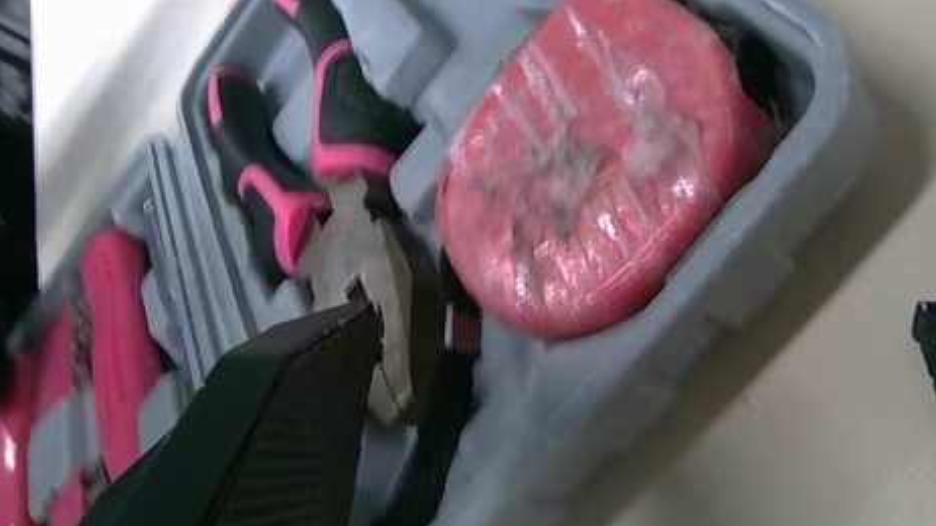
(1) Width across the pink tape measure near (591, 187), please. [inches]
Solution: 2.2 in.
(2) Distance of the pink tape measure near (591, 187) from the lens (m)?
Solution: 0.121 m.
